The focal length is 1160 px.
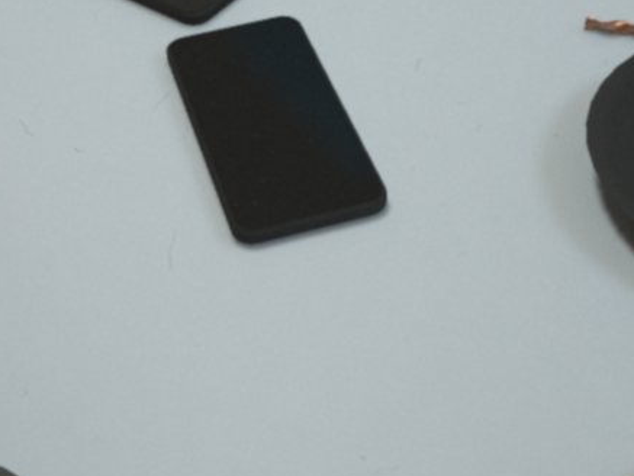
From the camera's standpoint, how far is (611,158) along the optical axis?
19.45 inches

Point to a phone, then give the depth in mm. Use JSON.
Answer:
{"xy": [273, 131], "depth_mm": 524}

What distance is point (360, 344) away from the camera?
0.449 meters

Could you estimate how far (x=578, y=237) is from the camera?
48.5cm

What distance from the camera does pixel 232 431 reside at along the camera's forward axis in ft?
1.386

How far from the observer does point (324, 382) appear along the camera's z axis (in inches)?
17.20
